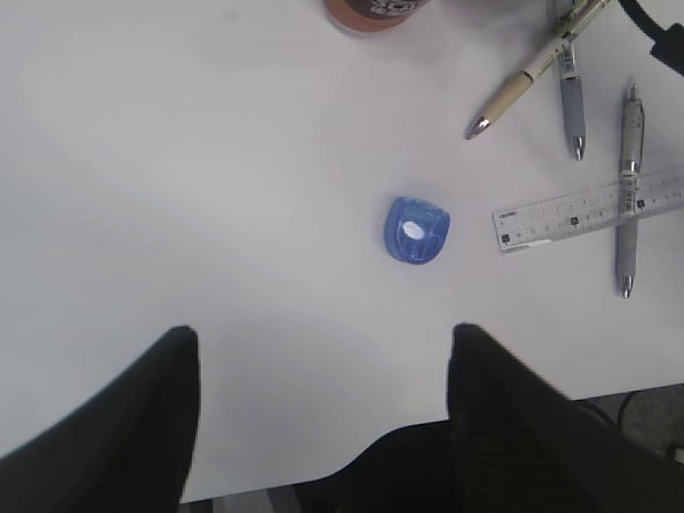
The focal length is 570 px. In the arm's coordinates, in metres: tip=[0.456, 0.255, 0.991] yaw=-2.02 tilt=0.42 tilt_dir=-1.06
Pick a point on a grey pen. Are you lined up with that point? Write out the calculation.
Grey pen: pixel (633, 114)
Going straight down, the gripper lands at: (226, 257)
Gap right in the picture ≈ 0.279 m
Gap up in the picture ≈ 0.096 m
Picture right, in the arm's axes = (cos(yaw), sin(yaw)) = (cos(-2.02), sin(-2.02)) = (-0.434, -0.901)
Picture up, in the arm's axes = (-sin(yaw), cos(yaw)) = (0.901, -0.434)
Move = gap right × picture right + gap up × picture up = 0.279 × (-0.434, -0.901) + 0.096 × (0.901, -0.434) = (-0.035, -0.293) m
Goal = tip + move = (0.456, 0.255) + (-0.035, -0.293) = (0.421, -0.038) m
Length of the move = √((-0.035)² + (-0.293)²) = 0.295 m
Lined up (within 0.02 m)? 0.295 ≥ 0.02, so no
